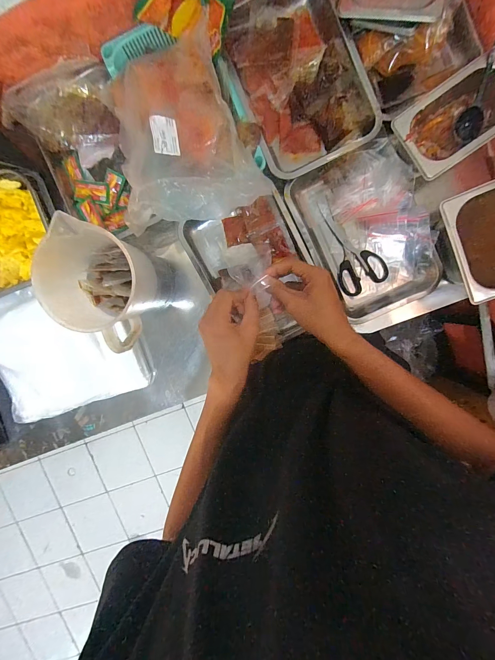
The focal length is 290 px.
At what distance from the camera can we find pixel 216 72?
49.7 cm

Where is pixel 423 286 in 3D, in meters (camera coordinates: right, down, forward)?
(0.333, -0.083, 0.557)

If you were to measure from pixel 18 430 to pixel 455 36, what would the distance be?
44.64 inches

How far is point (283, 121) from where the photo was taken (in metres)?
0.54

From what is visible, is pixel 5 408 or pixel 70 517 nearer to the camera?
pixel 5 408

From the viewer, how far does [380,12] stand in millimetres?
458

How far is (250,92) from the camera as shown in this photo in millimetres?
528

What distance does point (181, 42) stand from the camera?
1.605ft

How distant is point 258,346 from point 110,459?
53.75 inches

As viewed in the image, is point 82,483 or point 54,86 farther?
point 82,483

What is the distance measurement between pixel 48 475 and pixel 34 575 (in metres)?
0.65

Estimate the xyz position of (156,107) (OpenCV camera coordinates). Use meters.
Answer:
(-0.146, -0.356, 0.469)

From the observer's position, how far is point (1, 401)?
0.66 metres

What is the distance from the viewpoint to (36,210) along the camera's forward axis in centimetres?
55.5

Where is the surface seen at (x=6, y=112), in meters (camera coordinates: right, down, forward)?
(-0.404, -0.366, 0.493)

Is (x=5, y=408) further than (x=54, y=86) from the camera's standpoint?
Yes

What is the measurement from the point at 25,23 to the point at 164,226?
0.33 m

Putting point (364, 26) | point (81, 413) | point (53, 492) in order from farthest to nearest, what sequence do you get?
point (53, 492) > point (81, 413) > point (364, 26)

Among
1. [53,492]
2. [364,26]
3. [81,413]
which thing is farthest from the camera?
[53,492]

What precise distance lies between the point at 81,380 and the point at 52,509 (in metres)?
1.39

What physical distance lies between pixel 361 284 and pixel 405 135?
0.24m

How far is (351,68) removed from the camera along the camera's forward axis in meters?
0.49

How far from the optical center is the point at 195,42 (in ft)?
1.59
